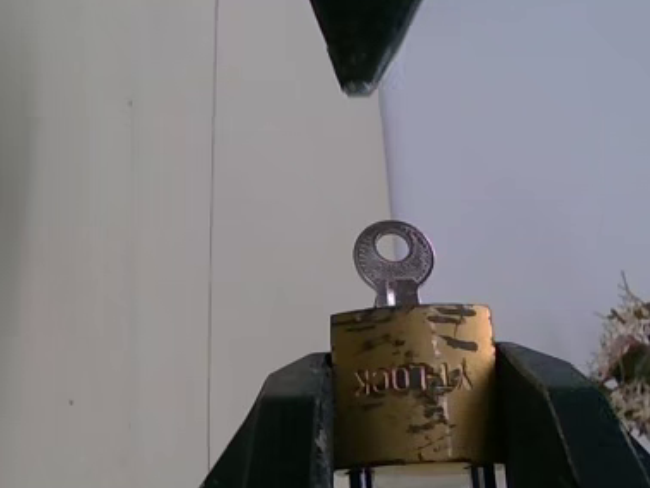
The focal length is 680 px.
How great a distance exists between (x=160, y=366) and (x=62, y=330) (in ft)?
0.19

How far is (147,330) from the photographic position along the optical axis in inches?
10.61

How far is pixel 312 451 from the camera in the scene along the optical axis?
7.0 cm

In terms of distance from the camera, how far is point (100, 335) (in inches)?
9.49

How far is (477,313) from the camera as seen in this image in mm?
98

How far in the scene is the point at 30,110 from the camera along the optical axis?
0.778 ft

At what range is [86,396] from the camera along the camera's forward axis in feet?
0.74

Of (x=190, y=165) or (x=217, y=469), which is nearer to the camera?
(x=217, y=469)

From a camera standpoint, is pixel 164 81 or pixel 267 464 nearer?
pixel 267 464

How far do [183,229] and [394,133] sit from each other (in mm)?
478

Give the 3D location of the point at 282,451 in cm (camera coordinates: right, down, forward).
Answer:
(-0.4, 2.2, 7.1)

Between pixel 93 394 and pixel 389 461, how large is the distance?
16.7 centimetres

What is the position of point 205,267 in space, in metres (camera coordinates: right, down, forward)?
(-0.057, 0.012, 0.328)

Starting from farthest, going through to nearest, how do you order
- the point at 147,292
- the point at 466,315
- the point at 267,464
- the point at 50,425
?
the point at 147,292
the point at 50,425
the point at 466,315
the point at 267,464

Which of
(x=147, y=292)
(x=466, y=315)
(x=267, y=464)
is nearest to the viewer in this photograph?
(x=267, y=464)

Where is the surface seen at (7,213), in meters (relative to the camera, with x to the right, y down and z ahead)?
(-0.099, -0.009, 0.215)

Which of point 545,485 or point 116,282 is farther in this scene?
point 116,282

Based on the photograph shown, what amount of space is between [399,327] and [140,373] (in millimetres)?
185

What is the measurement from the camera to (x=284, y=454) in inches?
2.77

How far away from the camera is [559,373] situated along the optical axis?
0.08m

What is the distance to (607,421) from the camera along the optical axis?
0.235ft

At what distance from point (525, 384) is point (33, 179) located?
0.641ft

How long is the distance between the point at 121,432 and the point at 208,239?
12.3 centimetres
